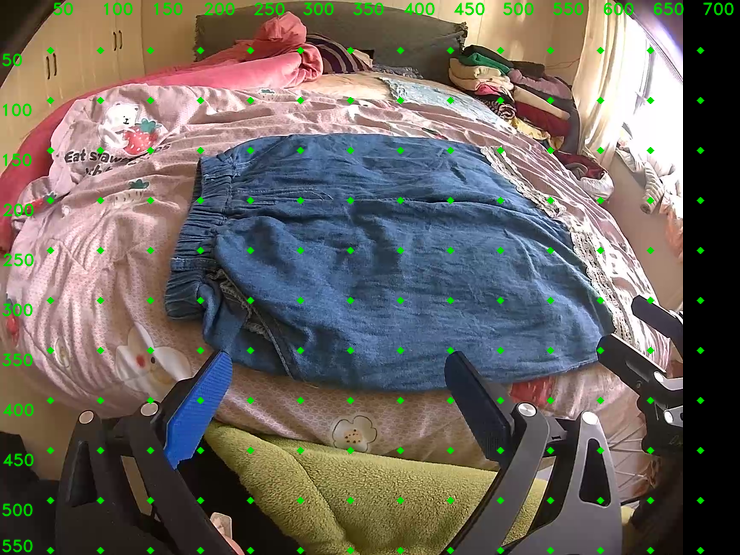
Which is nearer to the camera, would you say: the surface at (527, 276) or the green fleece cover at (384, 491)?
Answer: The green fleece cover at (384, 491).
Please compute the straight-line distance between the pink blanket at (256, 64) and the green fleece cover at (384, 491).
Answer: 99.8 centimeters.
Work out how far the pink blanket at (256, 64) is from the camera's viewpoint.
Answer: 60.6 centimeters.
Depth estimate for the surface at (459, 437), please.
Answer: 14.9 centimeters.
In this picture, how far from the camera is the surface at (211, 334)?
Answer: 15.0 centimeters.
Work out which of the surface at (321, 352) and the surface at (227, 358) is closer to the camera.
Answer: The surface at (227, 358).
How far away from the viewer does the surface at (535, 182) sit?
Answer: 36.4 centimeters.
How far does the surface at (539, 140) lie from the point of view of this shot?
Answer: 120.1 centimeters.
